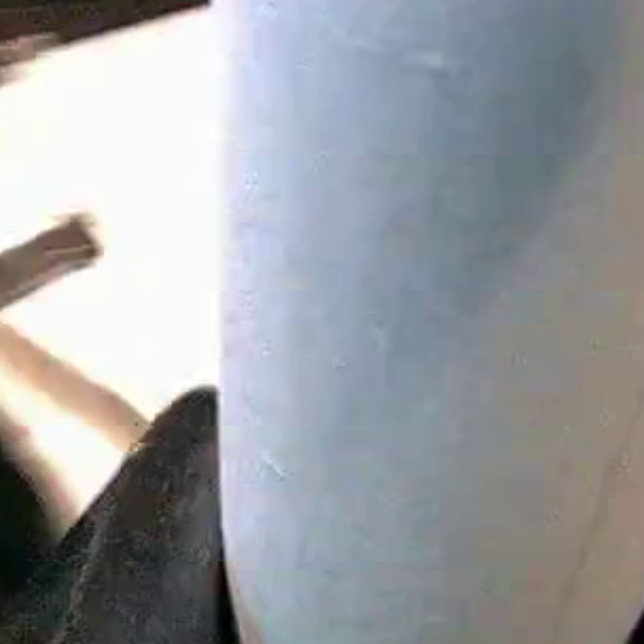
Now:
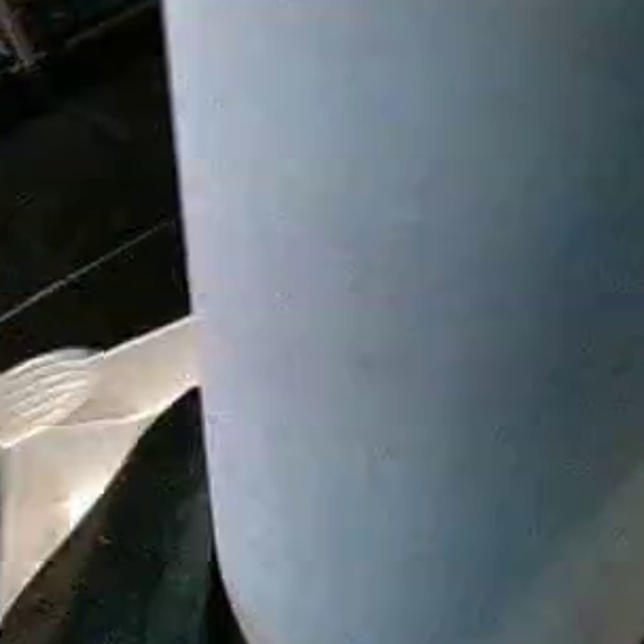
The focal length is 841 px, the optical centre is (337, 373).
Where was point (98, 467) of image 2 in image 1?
[178, 213]
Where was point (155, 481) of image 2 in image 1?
on the gripper
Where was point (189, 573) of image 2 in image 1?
on the gripper
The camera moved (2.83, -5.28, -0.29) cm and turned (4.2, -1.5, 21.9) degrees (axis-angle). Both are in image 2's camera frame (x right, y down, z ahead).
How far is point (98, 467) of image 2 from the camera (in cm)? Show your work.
In image 1: (178, 213)
Lens distortion: small
Without the rotation = (178, 213) rotated by (-4.2, 1.5, -21.9) degrees = (166, 341)
Parallax in y = 341 - 467 = -126 px
Pixels from centre = 341 - 373 = -32 px
Depth = (focal length * move down - pixels from centre * move ahead) / parallax = (841 * (-5.28) - (-32) * (-0.29)) / (-126) = (-4440.48 - 9.28) / (-126) = -4449.76 / (-126) = 35.3 cm
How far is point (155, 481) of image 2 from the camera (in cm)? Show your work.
In image 1: it moves with the camera, so can't triangulate
Depth by eye: about 7.9 cm
